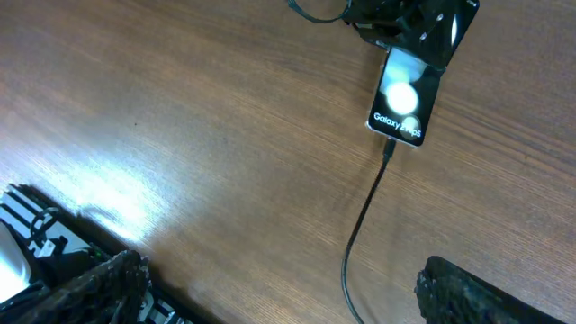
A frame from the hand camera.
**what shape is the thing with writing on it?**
it's a flat rectangle.

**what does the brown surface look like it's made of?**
wood, or something wood-look

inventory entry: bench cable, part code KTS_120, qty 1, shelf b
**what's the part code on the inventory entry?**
KTS_120

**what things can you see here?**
a dark device with a screen, a black cable, a wooden surface, gripper parts

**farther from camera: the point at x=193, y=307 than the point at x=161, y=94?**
no

